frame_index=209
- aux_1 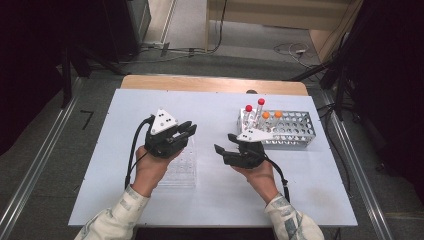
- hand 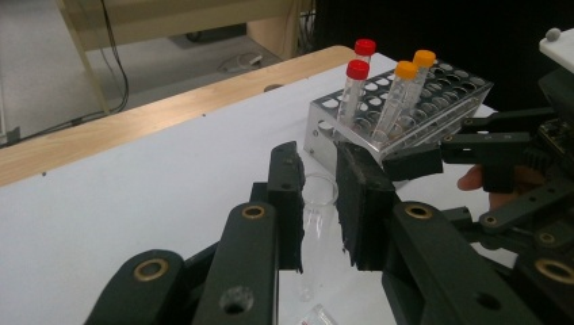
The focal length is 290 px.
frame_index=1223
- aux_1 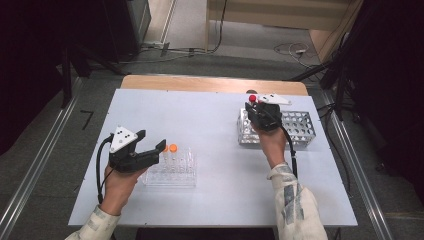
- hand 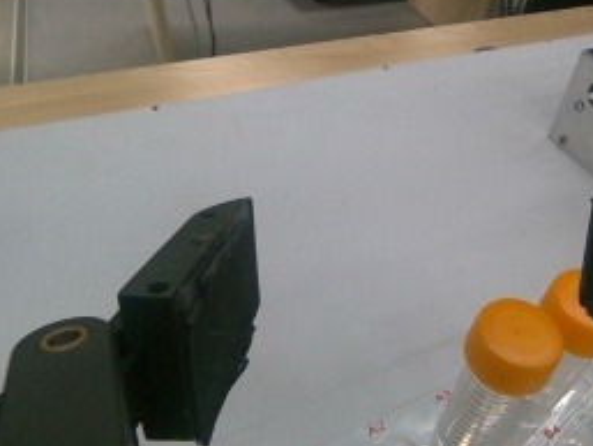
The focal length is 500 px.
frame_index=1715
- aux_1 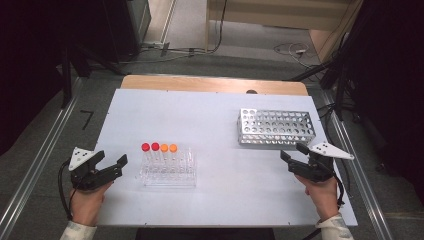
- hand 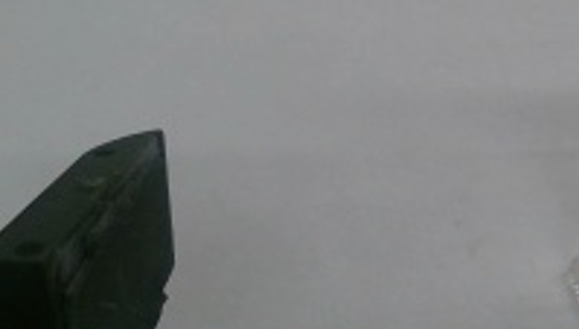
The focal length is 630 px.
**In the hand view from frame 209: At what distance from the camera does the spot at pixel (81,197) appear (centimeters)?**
31.1

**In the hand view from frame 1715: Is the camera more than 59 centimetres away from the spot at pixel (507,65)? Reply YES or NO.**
NO.

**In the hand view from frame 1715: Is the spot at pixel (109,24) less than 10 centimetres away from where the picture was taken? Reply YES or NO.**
NO.

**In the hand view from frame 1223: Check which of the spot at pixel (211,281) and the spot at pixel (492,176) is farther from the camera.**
spot at pixel (492,176)

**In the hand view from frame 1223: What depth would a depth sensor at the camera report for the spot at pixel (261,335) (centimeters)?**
25.1

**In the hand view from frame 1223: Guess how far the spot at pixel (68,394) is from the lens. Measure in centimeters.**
5.9

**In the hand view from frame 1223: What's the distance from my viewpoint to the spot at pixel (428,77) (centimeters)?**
43.7

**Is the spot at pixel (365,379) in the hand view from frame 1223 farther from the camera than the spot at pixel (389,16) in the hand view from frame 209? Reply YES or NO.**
NO.

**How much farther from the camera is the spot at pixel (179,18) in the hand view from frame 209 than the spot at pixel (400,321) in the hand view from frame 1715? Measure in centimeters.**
126.7

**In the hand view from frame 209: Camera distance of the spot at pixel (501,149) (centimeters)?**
18.5

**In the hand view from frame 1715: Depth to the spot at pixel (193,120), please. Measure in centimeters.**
20.2

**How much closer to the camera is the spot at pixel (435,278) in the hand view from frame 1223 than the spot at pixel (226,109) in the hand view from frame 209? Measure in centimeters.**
16.4

